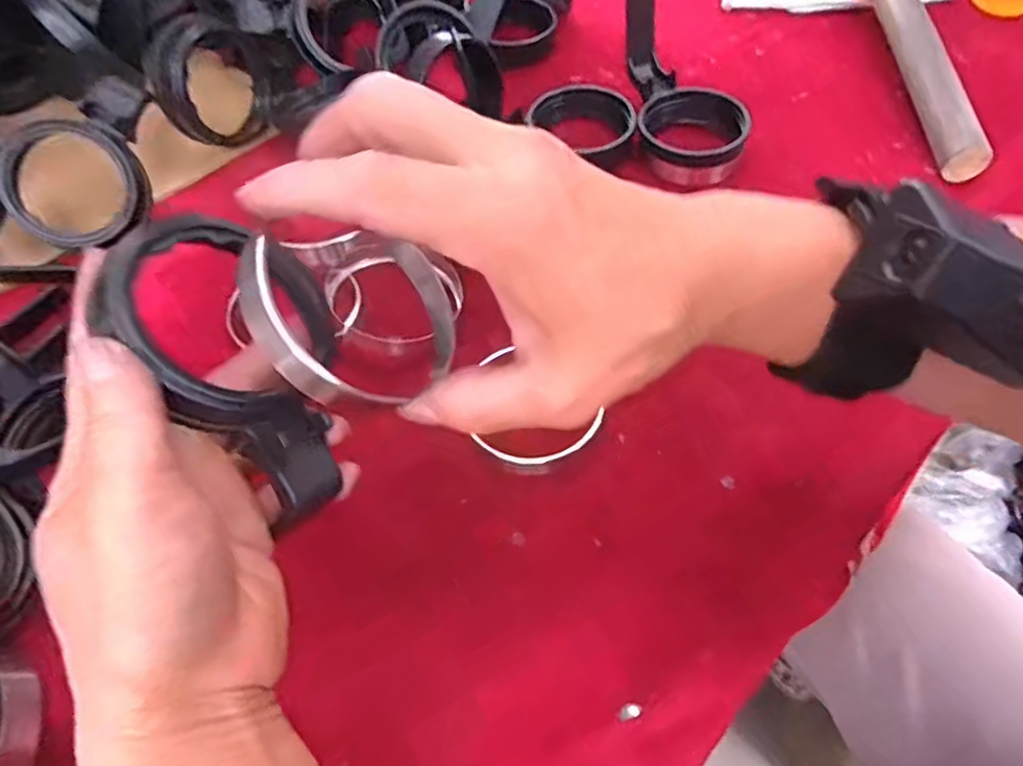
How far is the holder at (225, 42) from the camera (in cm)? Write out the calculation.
Edges: (207, 14), (207, 146)
Physical size ≈ 8.2 cm
Size in pixels = 146 − 14 = 132 px
Focal length ≈ 630 px
Depth = focal length × physical size / size in pixels = 630 × 8.2 / 132 = 39.1 cm
